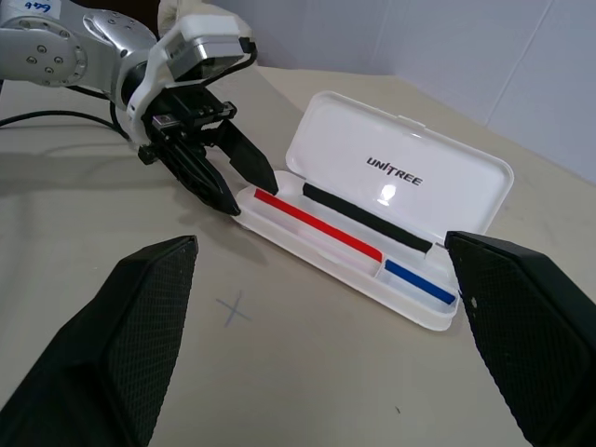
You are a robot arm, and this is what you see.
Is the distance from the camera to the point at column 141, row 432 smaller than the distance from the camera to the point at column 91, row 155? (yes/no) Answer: Yes.
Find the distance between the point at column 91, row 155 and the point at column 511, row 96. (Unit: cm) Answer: 74.1cm.
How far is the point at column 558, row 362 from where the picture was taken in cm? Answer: 6.1cm.
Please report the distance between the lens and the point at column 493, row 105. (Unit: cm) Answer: 74.5cm.
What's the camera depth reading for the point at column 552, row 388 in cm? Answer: 6.2cm.
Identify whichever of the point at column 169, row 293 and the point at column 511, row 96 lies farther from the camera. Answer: The point at column 511, row 96.
